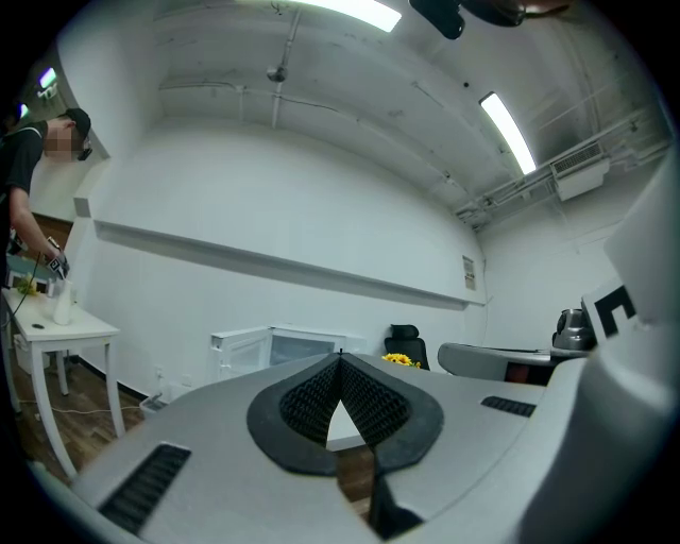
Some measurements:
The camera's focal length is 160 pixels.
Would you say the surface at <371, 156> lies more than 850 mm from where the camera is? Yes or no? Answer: Yes.
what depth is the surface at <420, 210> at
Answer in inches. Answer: 80.7 in.
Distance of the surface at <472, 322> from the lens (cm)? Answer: 226.5 cm.
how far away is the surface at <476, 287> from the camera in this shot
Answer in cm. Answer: 235.4 cm.
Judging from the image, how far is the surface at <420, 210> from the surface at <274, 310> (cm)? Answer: 221.0 cm.
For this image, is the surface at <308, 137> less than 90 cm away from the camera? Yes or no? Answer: No.
